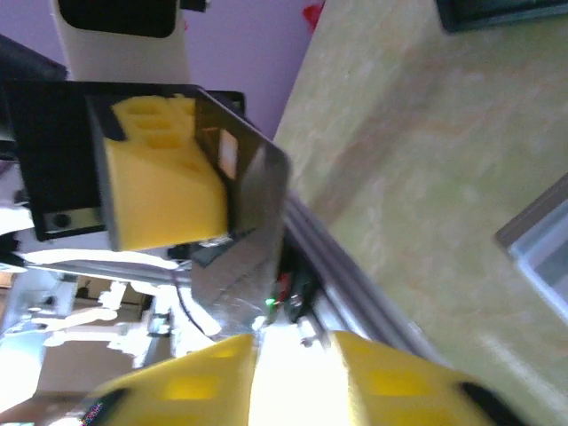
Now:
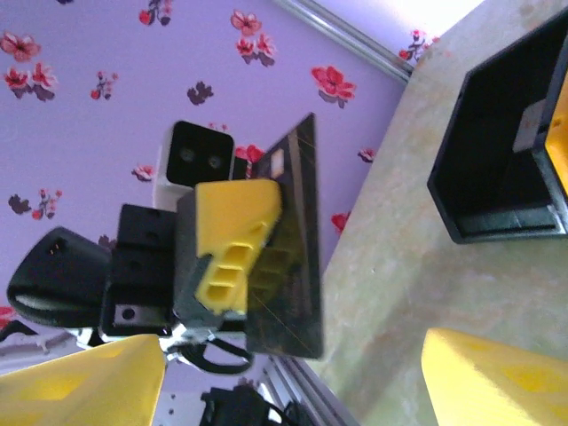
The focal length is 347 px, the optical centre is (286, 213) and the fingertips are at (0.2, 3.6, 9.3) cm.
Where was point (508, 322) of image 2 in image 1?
[487, 128]
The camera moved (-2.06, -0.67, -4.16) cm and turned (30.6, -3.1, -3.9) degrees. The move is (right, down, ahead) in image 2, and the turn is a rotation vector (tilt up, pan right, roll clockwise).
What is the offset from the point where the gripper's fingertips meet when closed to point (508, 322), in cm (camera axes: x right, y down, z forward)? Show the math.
Same point in image 1: (487, 128)
Lens distortion: small, but the parallax is too slight for a reliable depth
Depth ≈ 27.9 cm
Right of the camera ≈ 18.1 cm
Down from the camera ≈ 8.9 cm
From the fingertips = (right, down, depth) − fingertips = (18.1, 8.9, 27.9) − (0.2, 3.6, 9.3) = (17.9, 5.3, 18.6) cm
Is that point where the fingertips would close? no
